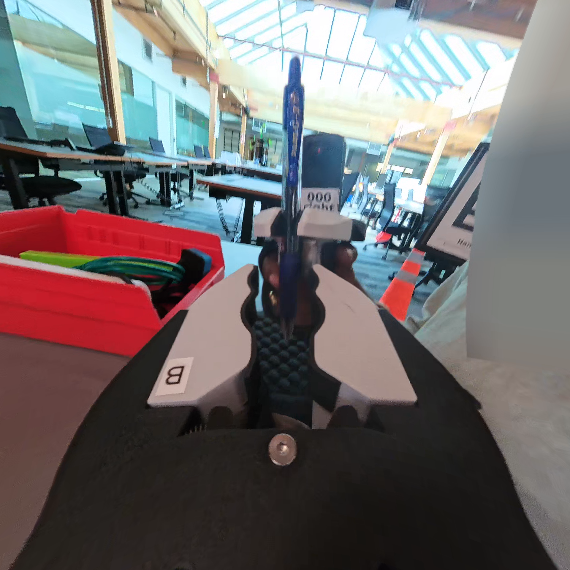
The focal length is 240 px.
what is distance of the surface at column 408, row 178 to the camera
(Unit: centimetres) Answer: 496.8
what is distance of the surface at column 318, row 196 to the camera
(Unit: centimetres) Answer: 24.3
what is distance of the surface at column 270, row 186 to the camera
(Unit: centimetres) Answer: 209.5
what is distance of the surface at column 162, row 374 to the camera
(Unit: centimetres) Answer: 6.9
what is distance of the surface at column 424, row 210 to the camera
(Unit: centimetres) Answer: 286.1
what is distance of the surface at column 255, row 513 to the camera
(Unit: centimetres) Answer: 4.1
